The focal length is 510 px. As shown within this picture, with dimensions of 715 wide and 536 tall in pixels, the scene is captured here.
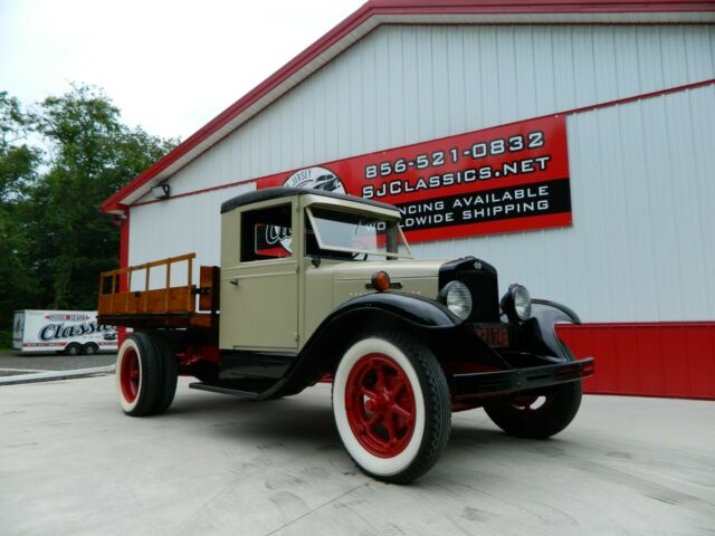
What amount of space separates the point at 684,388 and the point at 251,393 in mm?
5023

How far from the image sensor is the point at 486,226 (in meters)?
7.26

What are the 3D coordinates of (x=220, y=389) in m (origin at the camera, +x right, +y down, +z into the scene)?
(-1.10, 0.97, 4.08)

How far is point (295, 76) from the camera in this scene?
9.51 meters

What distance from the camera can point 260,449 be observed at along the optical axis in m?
3.71

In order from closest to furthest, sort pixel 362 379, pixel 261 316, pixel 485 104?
pixel 362 379 < pixel 261 316 < pixel 485 104

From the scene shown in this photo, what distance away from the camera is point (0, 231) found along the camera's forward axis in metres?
24.2

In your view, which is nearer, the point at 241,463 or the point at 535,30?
the point at 241,463

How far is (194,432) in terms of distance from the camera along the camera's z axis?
14.2 ft

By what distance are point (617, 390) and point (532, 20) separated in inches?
205

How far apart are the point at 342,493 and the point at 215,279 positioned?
248cm

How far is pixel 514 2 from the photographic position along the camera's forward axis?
7242 millimetres

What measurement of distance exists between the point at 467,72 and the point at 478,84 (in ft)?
0.99

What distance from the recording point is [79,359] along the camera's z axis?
56.8 ft

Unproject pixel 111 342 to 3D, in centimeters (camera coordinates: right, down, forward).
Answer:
(-1017, 307, 2094)

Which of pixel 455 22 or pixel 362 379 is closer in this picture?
pixel 362 379

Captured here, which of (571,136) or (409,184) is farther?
(409,184)

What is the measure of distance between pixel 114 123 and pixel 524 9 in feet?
104

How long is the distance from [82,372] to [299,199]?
872cm

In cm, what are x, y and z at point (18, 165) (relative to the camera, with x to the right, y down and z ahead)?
(-1868, -563, 2794)

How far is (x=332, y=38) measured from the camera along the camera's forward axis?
9.04 metres

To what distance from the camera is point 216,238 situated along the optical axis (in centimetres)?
1018

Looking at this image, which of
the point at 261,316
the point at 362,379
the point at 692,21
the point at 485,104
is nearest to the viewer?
the point at 362,379
